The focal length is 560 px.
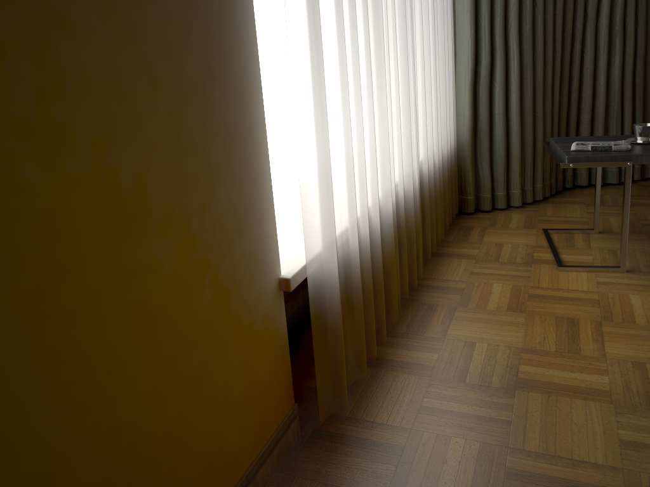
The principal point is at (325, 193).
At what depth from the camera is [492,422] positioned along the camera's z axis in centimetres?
155

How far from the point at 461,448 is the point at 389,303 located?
651mm

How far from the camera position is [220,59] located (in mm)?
1171

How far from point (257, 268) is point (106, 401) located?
0.50 m

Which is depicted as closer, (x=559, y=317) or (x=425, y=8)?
(x=559, y=317)

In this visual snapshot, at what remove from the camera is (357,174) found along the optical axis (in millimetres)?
1702

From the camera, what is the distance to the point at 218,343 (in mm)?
1188

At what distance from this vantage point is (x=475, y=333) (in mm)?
2031

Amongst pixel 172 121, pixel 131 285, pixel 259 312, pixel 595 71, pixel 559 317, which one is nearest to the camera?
pixel 131 285

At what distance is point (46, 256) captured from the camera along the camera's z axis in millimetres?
782

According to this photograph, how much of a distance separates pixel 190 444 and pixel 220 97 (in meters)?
0.70

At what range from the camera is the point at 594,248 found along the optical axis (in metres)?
2.74

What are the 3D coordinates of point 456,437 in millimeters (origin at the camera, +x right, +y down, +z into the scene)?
(354, 657, 1507)

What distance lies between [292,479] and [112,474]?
2.03ft

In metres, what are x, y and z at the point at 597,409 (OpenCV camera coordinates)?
(0.77, 0.61, 1.57)

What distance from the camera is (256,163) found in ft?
4.32

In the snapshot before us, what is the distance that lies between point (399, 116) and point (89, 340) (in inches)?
58.5

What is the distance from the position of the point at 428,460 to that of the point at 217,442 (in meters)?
0.57

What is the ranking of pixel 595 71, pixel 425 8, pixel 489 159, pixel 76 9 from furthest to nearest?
1. pixel 595 71
2. pixel 489 159
3. pixel 425 8
4. pixel 76 9

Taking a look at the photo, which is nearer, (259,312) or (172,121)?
(172,121)

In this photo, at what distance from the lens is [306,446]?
1.52 m

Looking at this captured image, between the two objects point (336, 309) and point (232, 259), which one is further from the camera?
point (336, 309)

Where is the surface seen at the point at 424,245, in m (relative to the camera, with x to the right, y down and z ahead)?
(0.47, 0.25, 2.65)
